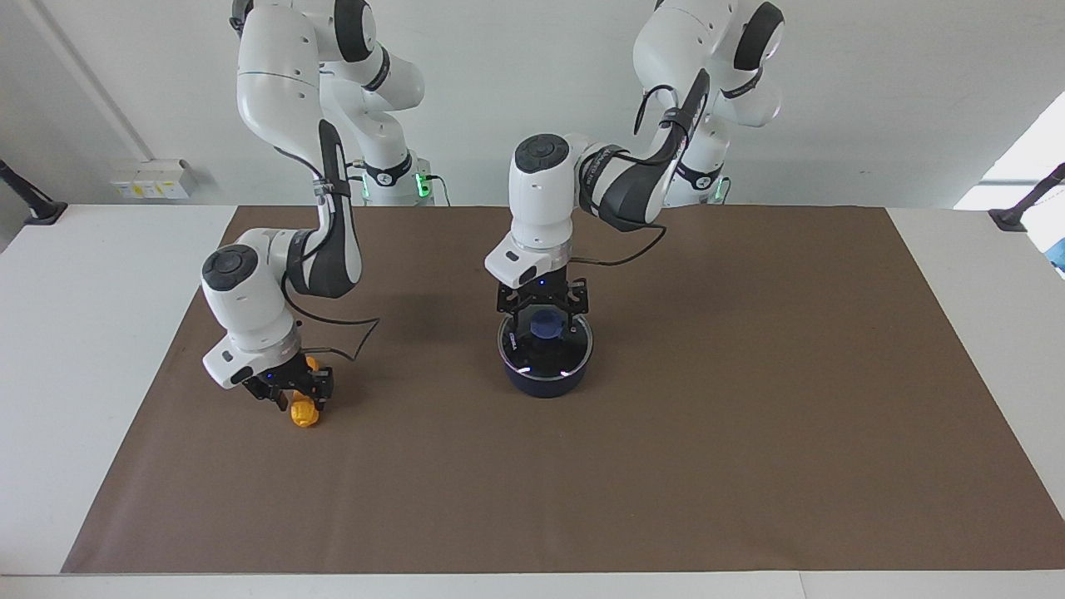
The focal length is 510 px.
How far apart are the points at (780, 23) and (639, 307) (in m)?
0.549
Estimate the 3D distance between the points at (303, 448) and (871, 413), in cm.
102.1
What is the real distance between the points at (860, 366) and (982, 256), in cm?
49.2
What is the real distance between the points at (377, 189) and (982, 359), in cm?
139.7
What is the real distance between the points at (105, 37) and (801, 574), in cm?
218.8
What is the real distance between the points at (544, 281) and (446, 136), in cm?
126.1
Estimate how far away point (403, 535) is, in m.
0.806
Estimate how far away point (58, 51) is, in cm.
153.1
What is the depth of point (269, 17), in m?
0.701
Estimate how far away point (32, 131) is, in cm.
175.8
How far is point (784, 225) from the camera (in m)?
1.208
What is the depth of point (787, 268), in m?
1.132
